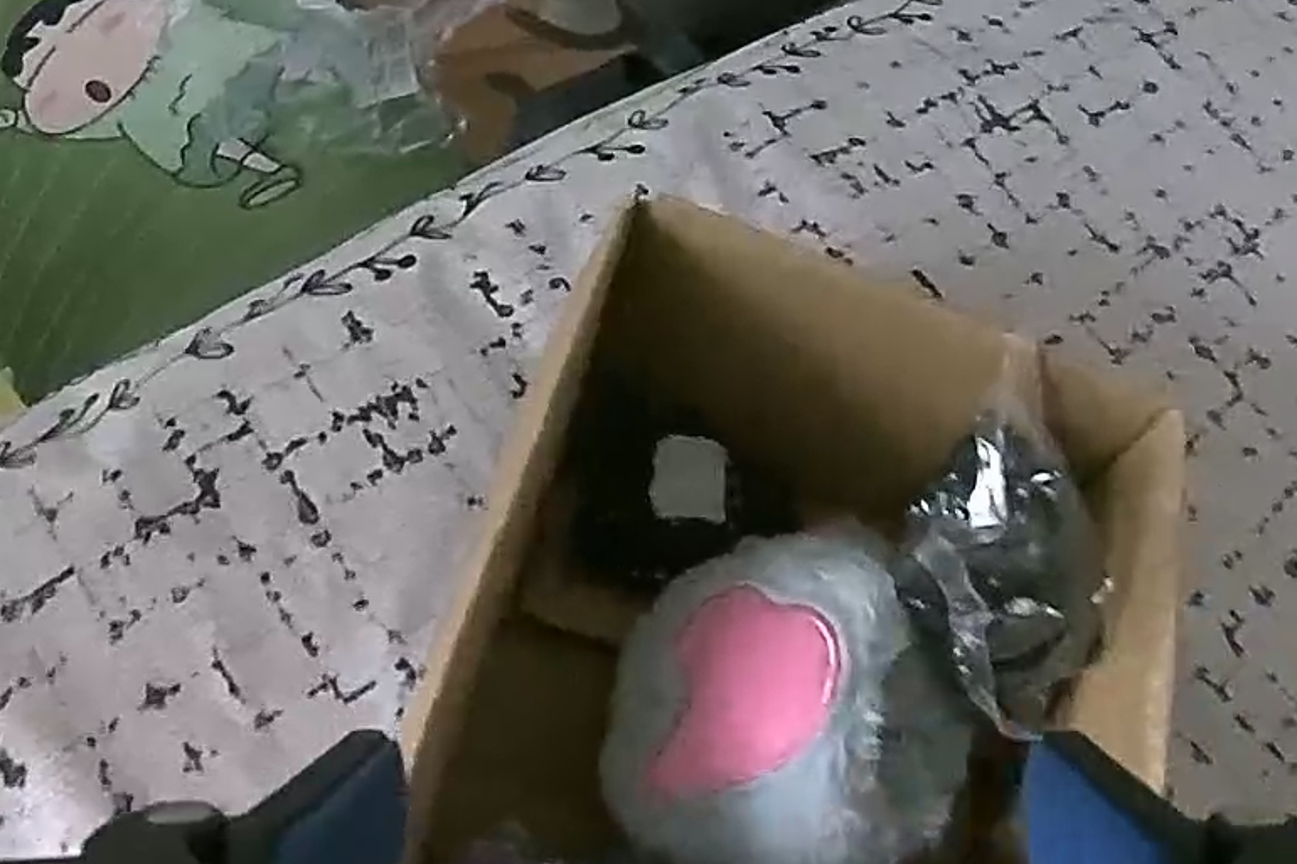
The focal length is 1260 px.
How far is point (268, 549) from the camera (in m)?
0.322
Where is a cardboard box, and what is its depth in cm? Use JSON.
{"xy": [831, 374], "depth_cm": 33.2}
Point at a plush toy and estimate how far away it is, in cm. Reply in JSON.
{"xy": [784, 746], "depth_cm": 26.4}
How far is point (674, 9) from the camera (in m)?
1.062
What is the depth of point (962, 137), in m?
0.460
